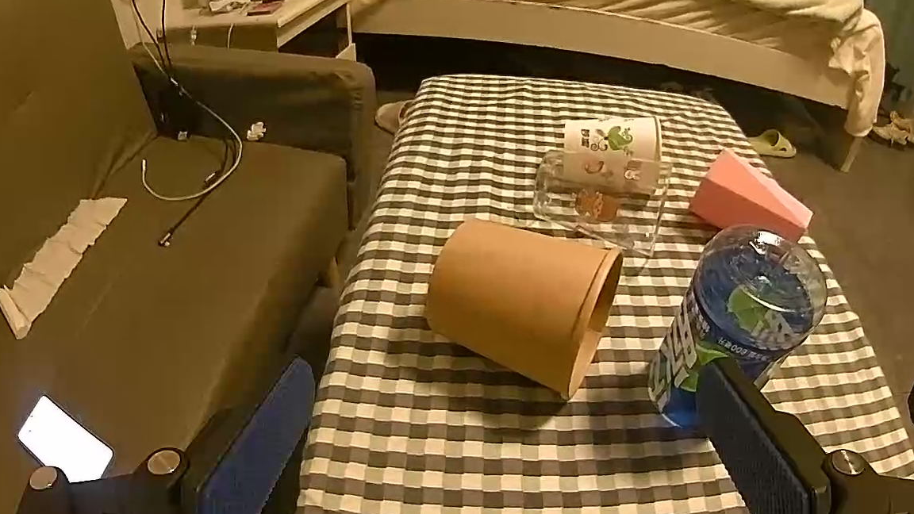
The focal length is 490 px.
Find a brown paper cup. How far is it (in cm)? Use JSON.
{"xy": [527, 300], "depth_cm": 23.9}
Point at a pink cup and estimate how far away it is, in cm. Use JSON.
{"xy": [749, 197], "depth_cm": 35.9}
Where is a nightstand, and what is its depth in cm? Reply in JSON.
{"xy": [297, 5], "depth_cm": 99.7}
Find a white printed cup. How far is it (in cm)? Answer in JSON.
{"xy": [614, 153], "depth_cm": 39.5}
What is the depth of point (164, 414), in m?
0.423
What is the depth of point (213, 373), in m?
0.484
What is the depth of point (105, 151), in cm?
70.3
